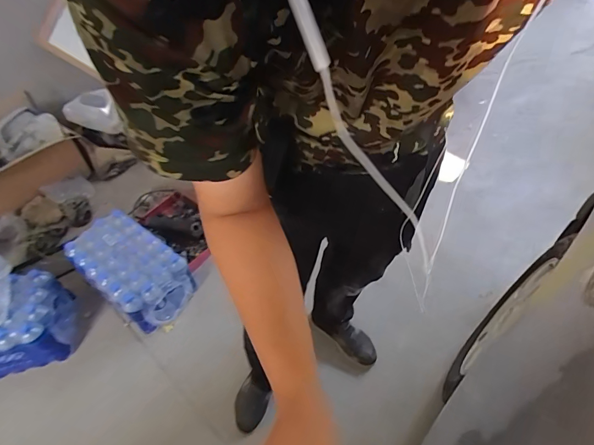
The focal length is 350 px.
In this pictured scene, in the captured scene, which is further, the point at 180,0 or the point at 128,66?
the point at 128,66

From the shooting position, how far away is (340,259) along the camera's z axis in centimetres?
84.0

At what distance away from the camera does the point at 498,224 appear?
157.1 cm

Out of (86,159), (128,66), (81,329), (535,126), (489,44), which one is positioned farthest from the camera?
(535,126)

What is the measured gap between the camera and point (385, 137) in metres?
0.455

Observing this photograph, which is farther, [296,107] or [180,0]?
[296,107]

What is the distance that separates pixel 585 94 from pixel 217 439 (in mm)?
2440

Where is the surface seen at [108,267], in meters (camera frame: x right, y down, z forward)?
(-0.602, 0.143, 1.119)

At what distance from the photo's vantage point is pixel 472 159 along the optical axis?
5.745 ft

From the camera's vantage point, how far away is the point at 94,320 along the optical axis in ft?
4.036

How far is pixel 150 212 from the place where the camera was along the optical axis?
1.471 m

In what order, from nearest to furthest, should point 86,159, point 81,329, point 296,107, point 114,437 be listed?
point 296,107 < point 114,437 < point 81,329 < point 86,159

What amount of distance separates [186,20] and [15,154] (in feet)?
5.358

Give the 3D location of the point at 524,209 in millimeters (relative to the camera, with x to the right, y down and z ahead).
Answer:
(1046, -62, 1610)

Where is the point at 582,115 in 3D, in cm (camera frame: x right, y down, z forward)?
(151.9, -56.9, 186.1)

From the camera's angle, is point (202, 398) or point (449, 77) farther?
point (202, 398)

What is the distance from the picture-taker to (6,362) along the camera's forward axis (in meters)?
1.027

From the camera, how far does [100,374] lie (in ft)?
3.989

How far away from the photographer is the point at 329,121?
1.516 feet

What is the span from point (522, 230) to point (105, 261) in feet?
5.456

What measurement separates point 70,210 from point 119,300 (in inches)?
24.88

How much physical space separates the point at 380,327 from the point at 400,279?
0.702 feet

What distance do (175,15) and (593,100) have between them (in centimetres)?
243.9
